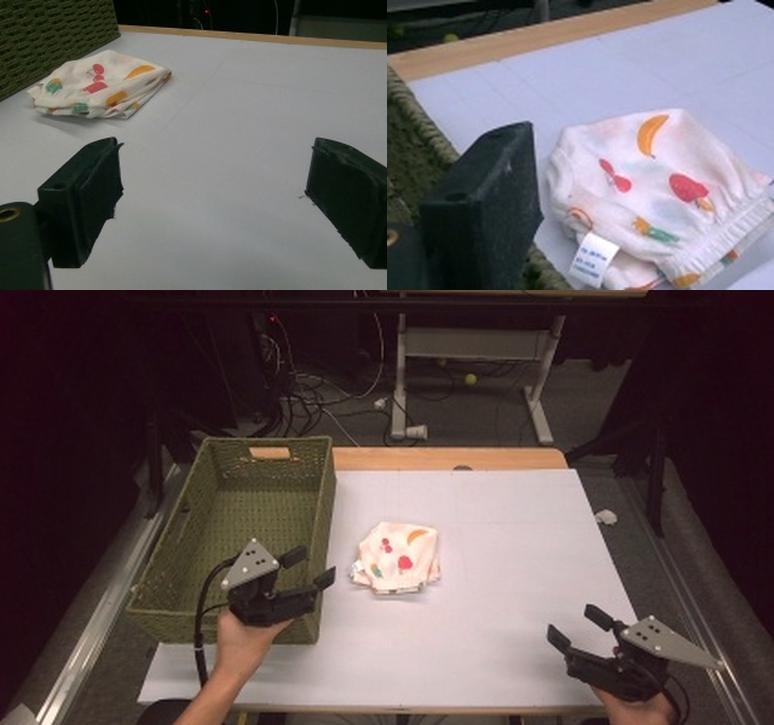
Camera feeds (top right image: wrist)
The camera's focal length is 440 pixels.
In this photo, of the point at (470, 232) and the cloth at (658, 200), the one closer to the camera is the point at (470, 232).
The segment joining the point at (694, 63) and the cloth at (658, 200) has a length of 24.2 centimeters.
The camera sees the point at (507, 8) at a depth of 188.6 centimeters.
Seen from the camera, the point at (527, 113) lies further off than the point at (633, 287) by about 15.6 centimeters.
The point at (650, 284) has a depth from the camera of 23.9 centimeters.
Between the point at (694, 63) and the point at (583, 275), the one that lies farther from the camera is the point at (694, 63).
